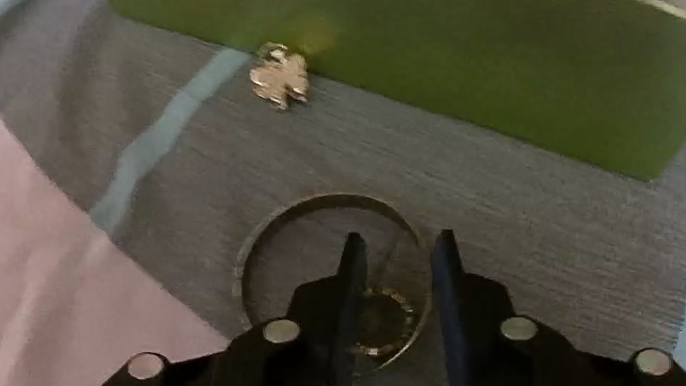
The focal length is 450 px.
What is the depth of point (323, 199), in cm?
14.3
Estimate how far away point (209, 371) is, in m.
0.069
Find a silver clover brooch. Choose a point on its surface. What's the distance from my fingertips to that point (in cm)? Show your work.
Where the fingertips would meet: at (404, 255), depth ≈ 12.9 cm
Silver clover brooch: at (282, 80), depth ≈ 16.2 cm
Forward = object depth − fingertip depth = 16.2 − 12.9 = 3.3 cm
Right of the fingertips ≈ -4.5 cm
Down from the fingertips ≈ -5.6 cm
Total distance = √(forward² + right² + down²) = √(3.3² + (-4.5)² + (-5.6)²) = 7.9 cm
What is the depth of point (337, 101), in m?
0.167
